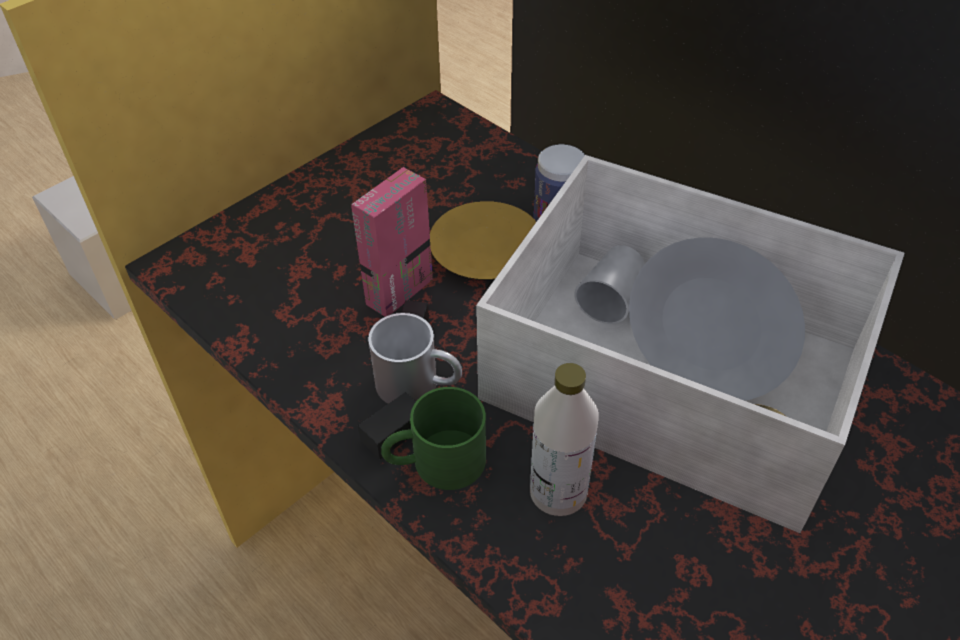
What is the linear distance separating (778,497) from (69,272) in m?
2.040

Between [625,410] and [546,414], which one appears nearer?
[546,414]

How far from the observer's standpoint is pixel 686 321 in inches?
42.60

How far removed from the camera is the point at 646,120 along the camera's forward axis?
1555mm

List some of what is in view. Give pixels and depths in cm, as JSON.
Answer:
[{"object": "plate", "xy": [479, 238], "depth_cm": 131.5}, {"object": "mug", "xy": [444, 427], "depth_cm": 108.3}]

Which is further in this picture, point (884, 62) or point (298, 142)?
point (298, 142)

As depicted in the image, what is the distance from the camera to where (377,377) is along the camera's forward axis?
3.602 feet

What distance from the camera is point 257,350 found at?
3.875 ft

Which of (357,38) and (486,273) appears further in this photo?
(357,38)

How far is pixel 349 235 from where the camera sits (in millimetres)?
1328

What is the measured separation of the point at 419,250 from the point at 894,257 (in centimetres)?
58.0

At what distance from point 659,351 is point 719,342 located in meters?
0.078

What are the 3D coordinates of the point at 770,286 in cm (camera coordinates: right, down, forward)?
(35.1, -4.0, 109.6)

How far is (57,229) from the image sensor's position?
221.9 cm

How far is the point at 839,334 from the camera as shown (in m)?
1.165

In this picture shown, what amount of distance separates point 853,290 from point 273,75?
83.8cm

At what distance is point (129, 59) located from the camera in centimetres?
112.7

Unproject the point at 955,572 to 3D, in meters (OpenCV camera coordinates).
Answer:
(0.505, 0.268, 0.964)
